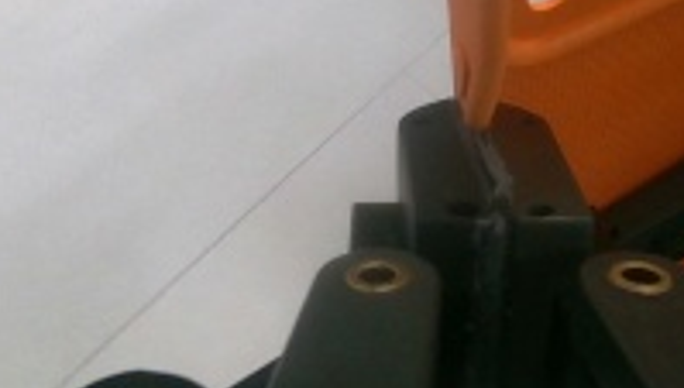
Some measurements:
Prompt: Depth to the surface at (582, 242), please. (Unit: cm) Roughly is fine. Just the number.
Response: 8

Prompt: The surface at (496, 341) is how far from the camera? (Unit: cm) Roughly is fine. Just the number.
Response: 9

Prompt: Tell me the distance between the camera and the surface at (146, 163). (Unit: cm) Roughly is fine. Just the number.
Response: 27

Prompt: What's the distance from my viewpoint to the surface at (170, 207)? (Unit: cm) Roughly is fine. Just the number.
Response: 27

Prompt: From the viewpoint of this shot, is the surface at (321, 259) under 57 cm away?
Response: yes

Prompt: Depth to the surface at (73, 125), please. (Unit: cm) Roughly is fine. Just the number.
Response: 27

